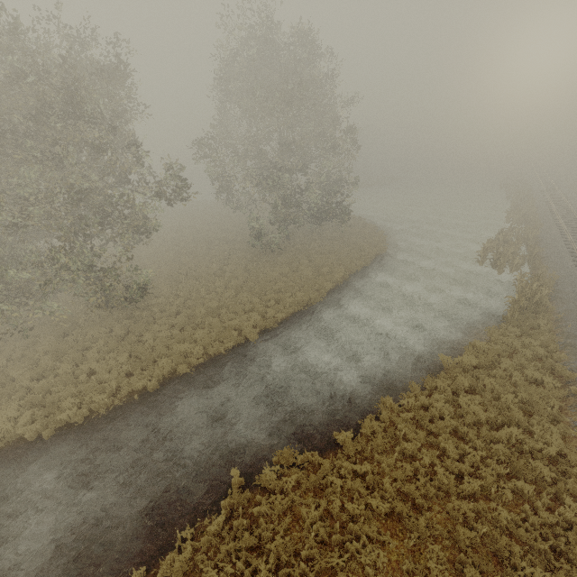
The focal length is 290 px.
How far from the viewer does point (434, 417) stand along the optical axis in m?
10.6

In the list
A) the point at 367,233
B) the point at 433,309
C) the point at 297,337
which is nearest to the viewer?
the point at 297,337

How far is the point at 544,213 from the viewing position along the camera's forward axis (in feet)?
106

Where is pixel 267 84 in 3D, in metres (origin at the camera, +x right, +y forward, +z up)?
(-1.57, 21.34, 15.11)

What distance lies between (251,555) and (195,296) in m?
15.2

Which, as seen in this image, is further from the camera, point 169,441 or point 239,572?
point 169,441

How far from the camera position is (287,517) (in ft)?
25.2

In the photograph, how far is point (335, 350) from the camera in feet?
48.0

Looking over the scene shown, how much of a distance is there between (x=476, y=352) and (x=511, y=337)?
2542 mm

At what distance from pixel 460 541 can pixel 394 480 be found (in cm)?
195

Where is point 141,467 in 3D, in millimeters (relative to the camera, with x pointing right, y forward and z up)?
(-4947, 9742, -6043)

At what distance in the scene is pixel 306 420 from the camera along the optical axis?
10969 millimetres

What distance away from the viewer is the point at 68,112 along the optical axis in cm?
1123

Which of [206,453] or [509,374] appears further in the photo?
[509,374]

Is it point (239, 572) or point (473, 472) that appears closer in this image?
point (239, 572)

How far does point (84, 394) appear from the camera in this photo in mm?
12805

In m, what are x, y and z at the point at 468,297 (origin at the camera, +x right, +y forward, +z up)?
(11.52, 18.48, -0.61)

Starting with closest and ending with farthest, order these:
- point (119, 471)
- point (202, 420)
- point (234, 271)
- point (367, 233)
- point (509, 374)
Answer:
point (119, 471) < point (202, 420) < point (509, 374) < point (234, 271) < point (367, 233)

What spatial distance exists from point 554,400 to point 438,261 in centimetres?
1502

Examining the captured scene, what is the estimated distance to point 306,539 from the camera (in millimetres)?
7633
